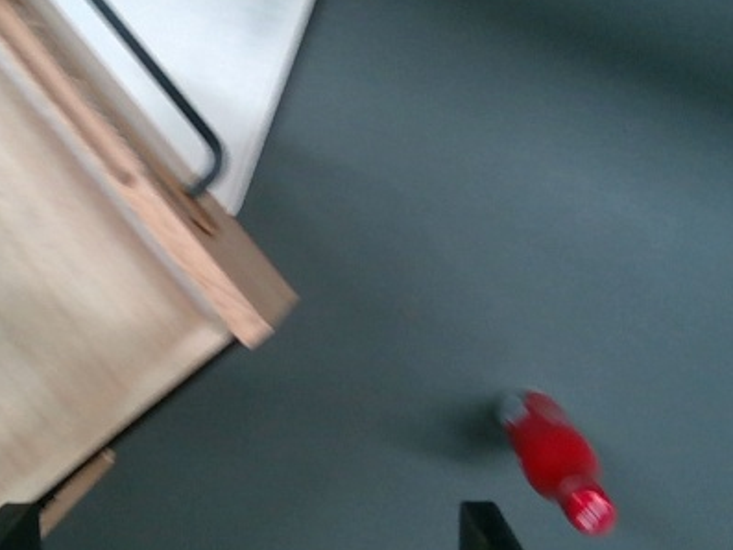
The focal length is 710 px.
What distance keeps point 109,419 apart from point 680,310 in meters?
0.484

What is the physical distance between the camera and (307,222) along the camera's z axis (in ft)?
2.016

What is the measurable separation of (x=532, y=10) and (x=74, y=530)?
2.034 feet

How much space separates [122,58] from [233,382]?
30.1 cm

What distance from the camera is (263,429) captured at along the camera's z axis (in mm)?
639

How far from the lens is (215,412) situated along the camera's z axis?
2.088 ft

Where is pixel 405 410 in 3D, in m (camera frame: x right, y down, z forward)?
(0.033, 0.120, 0.637)

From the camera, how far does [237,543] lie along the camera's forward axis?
65.3cm

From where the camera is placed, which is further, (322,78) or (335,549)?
(335,549)

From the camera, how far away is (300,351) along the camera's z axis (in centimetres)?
62.9

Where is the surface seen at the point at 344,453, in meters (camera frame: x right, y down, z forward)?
(-0.021, 0.160, 0.642)

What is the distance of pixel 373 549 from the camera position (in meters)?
0.655

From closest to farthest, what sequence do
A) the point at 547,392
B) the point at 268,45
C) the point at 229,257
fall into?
the point at 229,257, the point at 268,45, the point at 547,392

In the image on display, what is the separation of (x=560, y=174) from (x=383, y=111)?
156 mm

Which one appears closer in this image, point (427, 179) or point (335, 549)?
point (427, 179)

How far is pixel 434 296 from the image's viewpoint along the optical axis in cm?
62.4

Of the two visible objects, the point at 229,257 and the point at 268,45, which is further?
the point at 268,45

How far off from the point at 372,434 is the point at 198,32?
0.382 meters

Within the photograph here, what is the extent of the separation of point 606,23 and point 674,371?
0.974 feet

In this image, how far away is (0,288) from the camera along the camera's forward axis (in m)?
0.393

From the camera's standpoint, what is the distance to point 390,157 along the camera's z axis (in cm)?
60.8

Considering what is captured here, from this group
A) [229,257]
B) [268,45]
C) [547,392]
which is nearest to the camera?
[229,257]

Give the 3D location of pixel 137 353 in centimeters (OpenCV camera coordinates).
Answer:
(-13.1, 4.5, 39.7)
